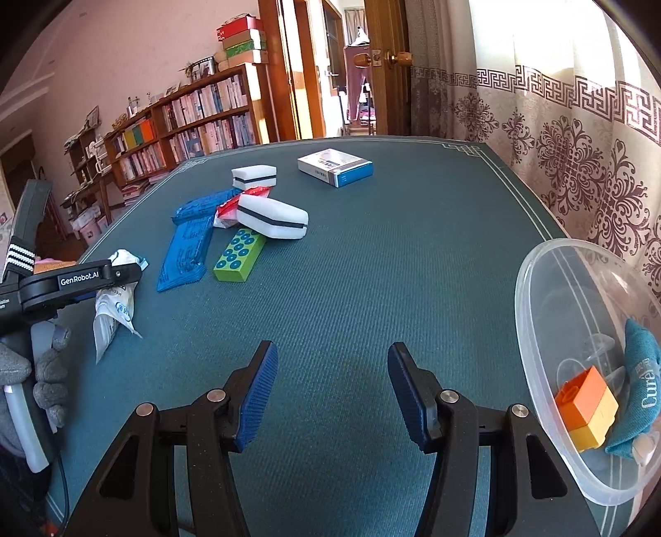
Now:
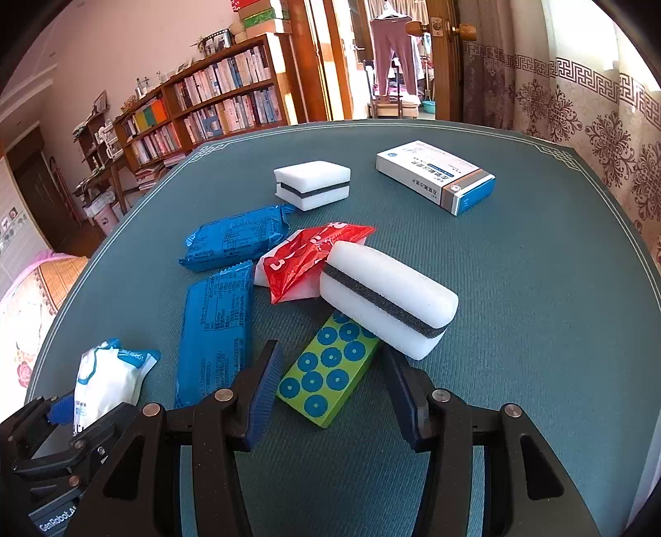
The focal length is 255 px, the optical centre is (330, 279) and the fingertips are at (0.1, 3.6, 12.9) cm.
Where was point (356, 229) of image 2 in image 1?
[262, 188]
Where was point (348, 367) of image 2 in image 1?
[247, 246]
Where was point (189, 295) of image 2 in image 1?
[177, 228]
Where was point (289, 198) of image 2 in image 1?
[239, 185]
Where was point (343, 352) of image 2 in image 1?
[244, 243]
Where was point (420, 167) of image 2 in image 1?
[320, 163]
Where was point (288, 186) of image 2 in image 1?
[238, 178]
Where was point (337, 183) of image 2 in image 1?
[267, 175]
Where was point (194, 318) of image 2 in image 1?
[178, 236]
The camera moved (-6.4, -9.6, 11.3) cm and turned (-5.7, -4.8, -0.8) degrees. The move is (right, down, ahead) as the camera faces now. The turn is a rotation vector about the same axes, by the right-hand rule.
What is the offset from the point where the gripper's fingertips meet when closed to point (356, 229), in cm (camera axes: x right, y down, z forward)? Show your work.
In image 1: (262, 188)
Lens distortion: too large to triangulate
Depth ≈ 13.5 cm
Right of the camera = (x - centre x) · depth / focal length = (356 - 330) · 13.5 / 255 = 1.4 cm
Down from the camera = (y - centre y) · depth / focal length = (229 - 279) · 13.5 / 255 = -2.6 cm
Offset = (right, down, depth) - fingertips = (1.4, -2.6, 13.5) - (0.1, 3.6, 12.9) = (1.3, -6.2, 0.6) cm
Is that point where the fingertips would close? no
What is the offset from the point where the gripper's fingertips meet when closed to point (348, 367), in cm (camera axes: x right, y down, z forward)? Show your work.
In image 1: (247, 246)
Lens distortion: small
With the camera's turn undone = (247, 246) rotated by (5.7, 4.8, 0.8) degrees = (269, 220)
Shift in y = 220 - 367 = -147 px
Pixels from centre = 220 - 279 = -59 px
Depth = (focal length · move down - pixels from centre · move ahead) / shift = (255 · (-9.6) - (-59) · 11.3) / (-147) = (-2448 - (-666.7)) / (-147) = -1781.3 / (-147) = 12.1 cm
Right of the camera = (x - centre x) · depth / focal length = (348 - 330) · 12.1 / 255 = 0.9 cm
Down from the camera = (y - centre y) · depth / focal length = (367 - 279) · 12.1 / 255 = 4.2 cm
Offset = (right, down, depth) - fingertips = (0.9, 4.2, 12.1) - (0.1, 3.6, 12.9) = (0.8, 0.6, -0.8) cm
Is that point where the fingertips would close? yes
